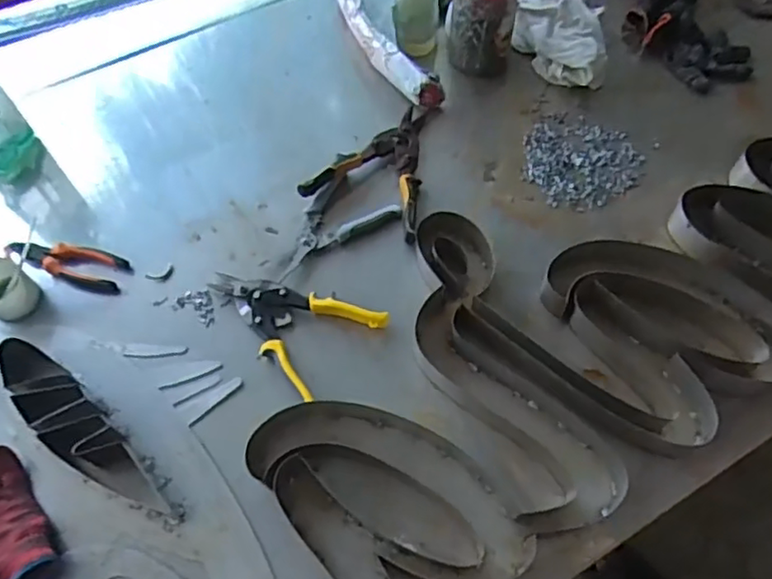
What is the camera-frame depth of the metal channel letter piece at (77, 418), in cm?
72.7
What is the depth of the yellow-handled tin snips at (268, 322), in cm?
82.5
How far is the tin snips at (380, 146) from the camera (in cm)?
93.2
